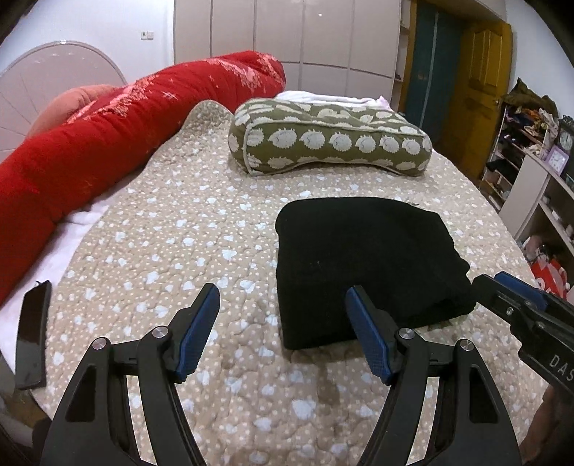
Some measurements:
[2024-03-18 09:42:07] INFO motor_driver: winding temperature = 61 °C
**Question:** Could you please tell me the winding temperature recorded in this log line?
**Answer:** 61 °C

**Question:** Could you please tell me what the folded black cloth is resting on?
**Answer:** The folded black cloth is on the patterned bedspread.

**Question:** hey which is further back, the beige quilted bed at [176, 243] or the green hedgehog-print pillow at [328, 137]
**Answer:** the green hedgehog-print pillow

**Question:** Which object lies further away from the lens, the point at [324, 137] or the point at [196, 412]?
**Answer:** the point at [324, 137]

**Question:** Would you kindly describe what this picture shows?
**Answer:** A bedroom scene with a folded black cloth on a speckled bedspread, a green patterned pillow behind it, a long red bolster to the left and black gripper parts in the foreground.

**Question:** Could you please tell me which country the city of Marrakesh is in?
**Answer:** Marrakesh is in Morocco.

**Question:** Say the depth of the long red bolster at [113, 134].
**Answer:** approx. 0.297 m

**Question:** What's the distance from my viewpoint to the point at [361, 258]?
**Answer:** approx. 0.179 m

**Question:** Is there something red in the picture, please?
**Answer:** Yes, there is something red in the picture.

